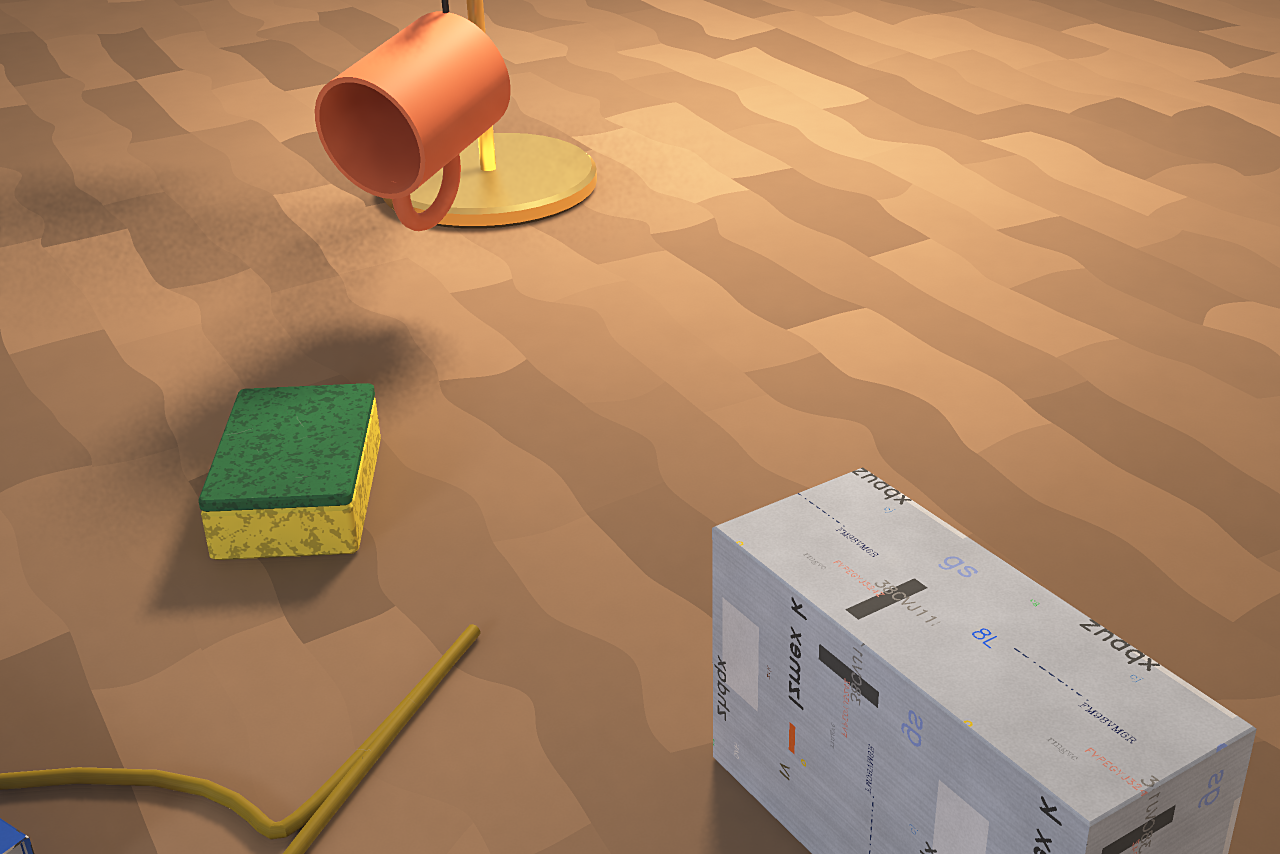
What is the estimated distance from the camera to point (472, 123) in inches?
32.17

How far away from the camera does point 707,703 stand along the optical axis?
0.589 metres

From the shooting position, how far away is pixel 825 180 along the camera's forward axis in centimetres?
104.6

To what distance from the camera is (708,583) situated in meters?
0.655

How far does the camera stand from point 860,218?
988 mm

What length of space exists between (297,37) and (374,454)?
749 millimetres

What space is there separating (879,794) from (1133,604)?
0.693 feet

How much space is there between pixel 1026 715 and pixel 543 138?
0.743 metres

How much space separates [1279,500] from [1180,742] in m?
0.320

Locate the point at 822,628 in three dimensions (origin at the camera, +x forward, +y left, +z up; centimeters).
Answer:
(47.2, -5.6, -6.1)

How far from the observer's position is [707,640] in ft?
2.040

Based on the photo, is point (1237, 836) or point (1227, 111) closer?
point (1237, 836)

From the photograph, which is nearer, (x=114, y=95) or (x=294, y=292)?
(x=294, y=292)

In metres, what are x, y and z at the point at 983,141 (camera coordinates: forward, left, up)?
(1.102, -0.245, 0.203)

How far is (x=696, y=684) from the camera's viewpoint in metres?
0.599

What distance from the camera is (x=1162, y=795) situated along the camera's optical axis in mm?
406

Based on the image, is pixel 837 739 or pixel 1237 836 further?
pixel 1237 836

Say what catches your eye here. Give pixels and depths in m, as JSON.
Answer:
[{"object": "box", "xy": [947, 695], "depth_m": 0.435}, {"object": "sponge", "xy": [292, 472], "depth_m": 0.680}]
